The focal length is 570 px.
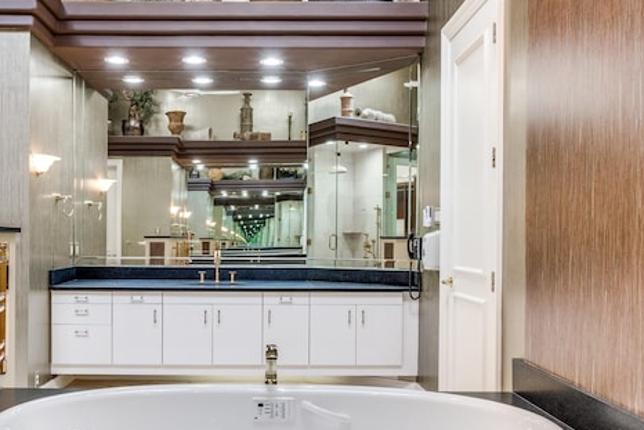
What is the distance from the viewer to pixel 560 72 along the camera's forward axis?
6.17 ft

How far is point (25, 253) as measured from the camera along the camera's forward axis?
10.9 ft

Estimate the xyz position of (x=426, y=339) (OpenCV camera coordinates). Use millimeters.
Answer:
(664, 799, 3718)

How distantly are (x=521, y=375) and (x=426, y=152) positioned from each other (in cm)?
206

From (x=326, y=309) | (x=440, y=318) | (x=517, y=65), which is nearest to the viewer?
(x=517, y=65)

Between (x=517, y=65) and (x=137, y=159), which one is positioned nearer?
(x=517, y=65)

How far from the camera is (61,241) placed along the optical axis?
395 cm

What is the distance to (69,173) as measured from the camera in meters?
4.10

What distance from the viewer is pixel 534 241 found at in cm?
206

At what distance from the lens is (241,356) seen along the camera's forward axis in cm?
383

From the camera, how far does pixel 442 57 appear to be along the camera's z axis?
3400 millimetres

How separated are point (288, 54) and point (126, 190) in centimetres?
164

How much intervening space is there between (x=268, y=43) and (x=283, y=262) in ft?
5.31

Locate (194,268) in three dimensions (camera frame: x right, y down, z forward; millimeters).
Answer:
(-1000, 421, 4405)

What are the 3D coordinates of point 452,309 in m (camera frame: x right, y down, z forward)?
(0.69, 0.50, 3.10)

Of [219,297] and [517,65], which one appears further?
[219,297]

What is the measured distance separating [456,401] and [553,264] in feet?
1.77

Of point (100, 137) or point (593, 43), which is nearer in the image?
point (593, 43)

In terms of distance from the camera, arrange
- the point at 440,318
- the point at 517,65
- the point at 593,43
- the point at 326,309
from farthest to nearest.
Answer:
the point at 326,309 → the point at 440,318 → the point at 517,65 → the point at 593,43

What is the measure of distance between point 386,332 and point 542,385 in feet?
6.88

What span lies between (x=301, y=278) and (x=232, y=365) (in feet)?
2.97

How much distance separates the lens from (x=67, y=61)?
13.3ft

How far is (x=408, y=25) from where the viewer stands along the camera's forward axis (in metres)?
3.91
